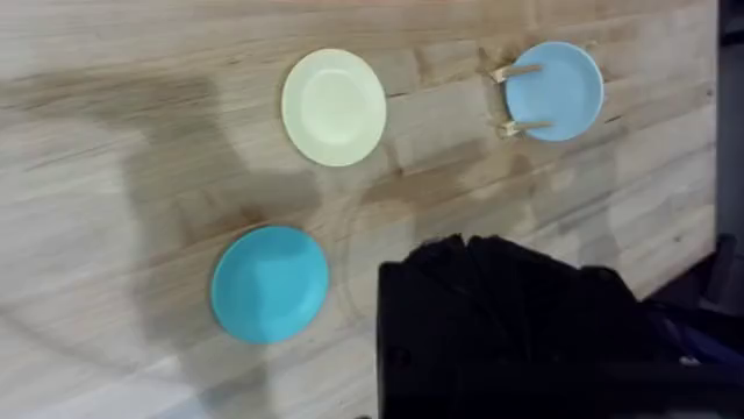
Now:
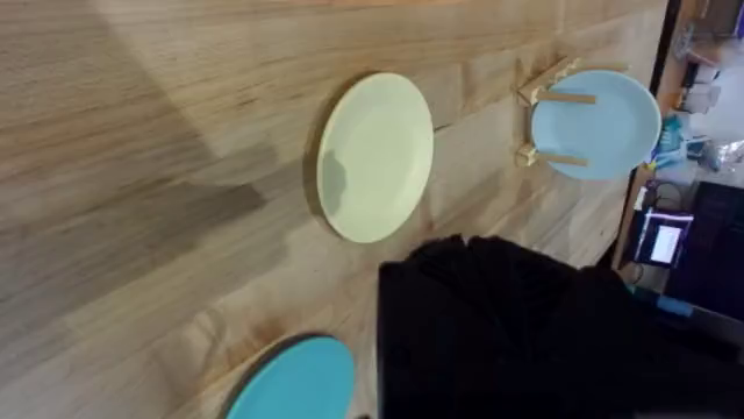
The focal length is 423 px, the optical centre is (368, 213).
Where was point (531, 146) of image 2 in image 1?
[511, 119]
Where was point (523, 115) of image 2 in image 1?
[500, 95]
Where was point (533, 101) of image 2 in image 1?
[499, 80]
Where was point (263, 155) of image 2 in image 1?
[245, 94]
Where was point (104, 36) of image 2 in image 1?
[155, 25]
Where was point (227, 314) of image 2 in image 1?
[224, 191]
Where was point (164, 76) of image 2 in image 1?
[184, 45]
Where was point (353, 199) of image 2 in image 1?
[319, 135]
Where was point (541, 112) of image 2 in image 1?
[511, 89]
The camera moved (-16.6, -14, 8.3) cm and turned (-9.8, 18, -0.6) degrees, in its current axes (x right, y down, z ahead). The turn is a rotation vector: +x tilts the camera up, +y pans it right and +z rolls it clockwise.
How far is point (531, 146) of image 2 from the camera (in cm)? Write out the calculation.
Same point in image 1: (511, 119)
Lens distortion: small
Corrected for the turn = (511, 119) rotated by (9.8, -18, 0.6) degrees = (378, 47)
Shift in x = 378 - 531 = -153 px
Pixels from centre = 378 - 368 = 10 px
Depth = (focal length × move right - pixels from centre × move ahead) / shift = (423 × (-16.6) - 10 × 8.3) / (-153) = (-7021.8 - 83) / (-153) = -7104.8 / (-153) = 46.4 cm
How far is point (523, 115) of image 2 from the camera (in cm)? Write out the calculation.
Same point in image 1: (500, 95)
Lens distortion: small
Corrected for the turn = (500, 95) rotated by (9.8, -18, 0.6) degrees = (368, 20)
Shift in x = 368 - 523 = -155 px
Pixels from centre = 368 - 368 = 0 px
Depth = (focal length × move right - pixels from centre × move ahead) / shift = (423 × (-16.6) - 0 × 8.3) / (-155) = (-7021.8 - 0) / (-155) = -7021.8 / (-155) = 45.3 cm
